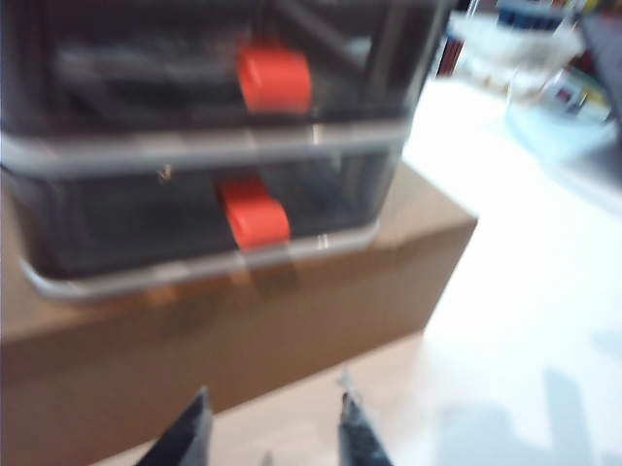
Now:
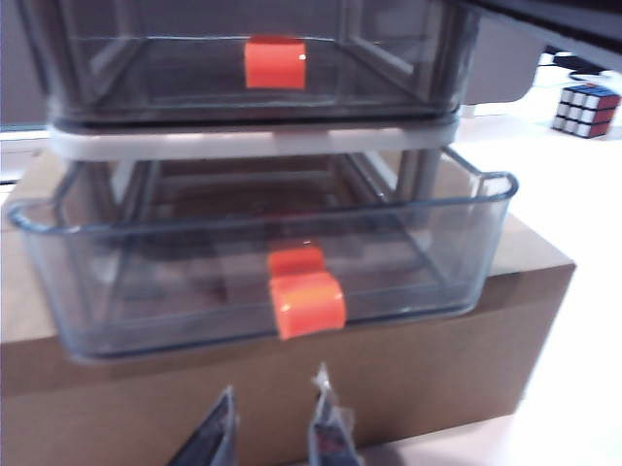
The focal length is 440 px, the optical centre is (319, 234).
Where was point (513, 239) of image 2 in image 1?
[426, 200]
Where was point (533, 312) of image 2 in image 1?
[443, 257]
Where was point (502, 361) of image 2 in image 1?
[419, 295]
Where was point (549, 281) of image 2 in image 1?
[457, 234]
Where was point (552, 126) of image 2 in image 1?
hidden
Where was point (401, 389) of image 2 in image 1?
[349, 328]
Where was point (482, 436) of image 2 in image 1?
[398, 350]
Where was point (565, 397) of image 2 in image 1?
[449, 311]
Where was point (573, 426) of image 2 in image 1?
[458, 332]
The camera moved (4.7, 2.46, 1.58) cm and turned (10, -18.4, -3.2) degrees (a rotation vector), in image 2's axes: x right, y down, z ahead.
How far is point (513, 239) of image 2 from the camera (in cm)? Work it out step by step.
Match in image 1: (426, 200)
Lens distortion: small
Without the rotation = (426, 200) rotated by (-10, 18.4, 3.2) degrees = (595, 290)
Shift in x = 595 - 513 = 82 px
Pixels from centre = 595 - 319 = 276 px
Depth = (focal length × move right - pixels from centre × move ahead) / shift = (440 × 4.7 - 276 × 1.58) / 82 = (2068 - 436.08) / 82 = 1631.92 / 82 = 19.9 cm
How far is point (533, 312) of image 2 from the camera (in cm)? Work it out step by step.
Match in image 1: (443, 257)
Lens distortion: small
Without the rotation = (443, 257) rotated by (-10, 18.4, 3.2) degrees = (620, 360)
Shift in x = 620 - 533 = 87 px
Pixels from centre = 620 - 319 = 301 px
Depth = (focal length × move right - pixels from centre × move ahead) / shift = (440 × 4.7 - 301 × 1.58) / 87 = (2068 - 475.58) / 87 = 1592.42 / 87 = 18.3 cm
